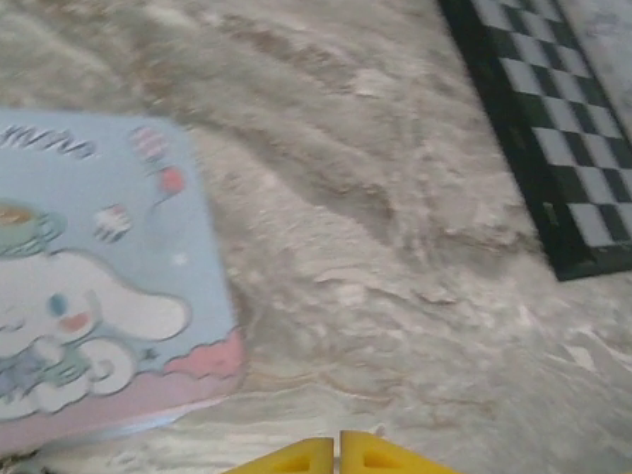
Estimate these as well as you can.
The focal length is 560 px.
From where this photo was taken, how far away is pixel (164, 266), in cm?
Answer: roughly 22.5 centimetres
how far away is pixel (345, 402) from the camera in this shot
(Unit: cm)
Answer: roughly 32.8 centimetres
What depth does the camera see pixel (405, 454) at, in cm?
Answer: roughly 8.0 centimetres
Judge whether pixel (617, 371) lies more than 71 centimetres away from the camera.
Answer: no
How far does pixel (405, 454) sit from pixel (4, 176), in cm?
Answer: roughly 18.9 centimetres
Checking: how far is pixel (140, 70) from my camera right now, in cm?
Answer: roughly 35.9 centimetres
Distance of pixel (560, 252) from the lens, in cm?
Answer: roughly 48.7 centimetres
